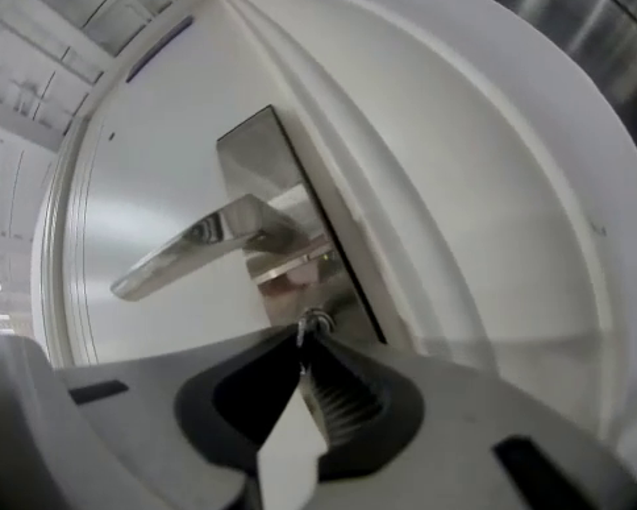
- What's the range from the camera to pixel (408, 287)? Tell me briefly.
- Approximately 101 mm.
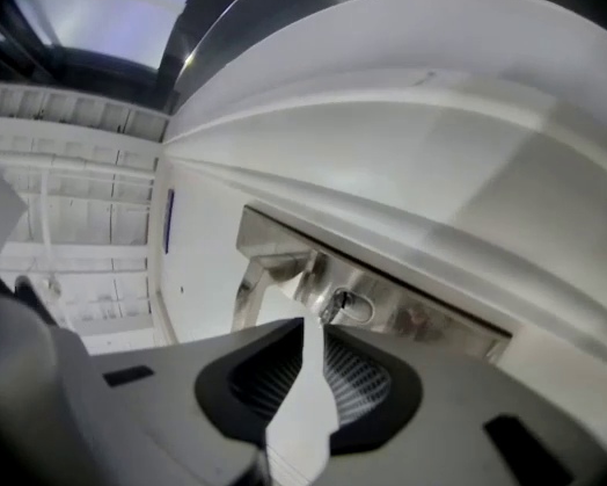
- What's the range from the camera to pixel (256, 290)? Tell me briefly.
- Approximately 149 mm.
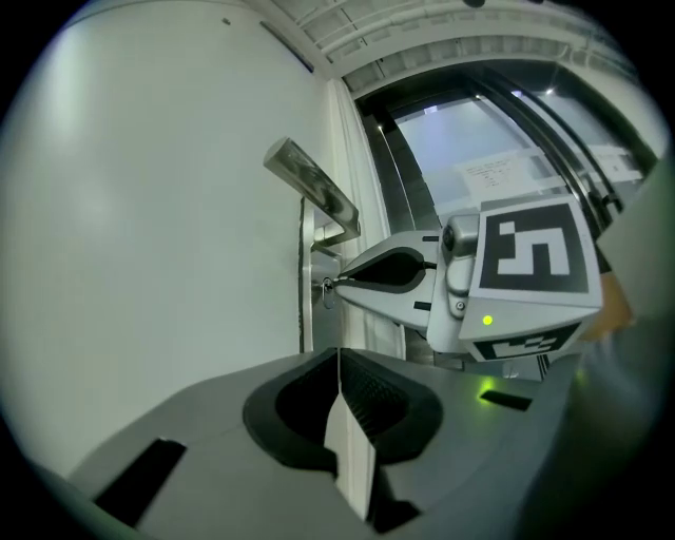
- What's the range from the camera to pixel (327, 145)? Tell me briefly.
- Approximately 308 mm.
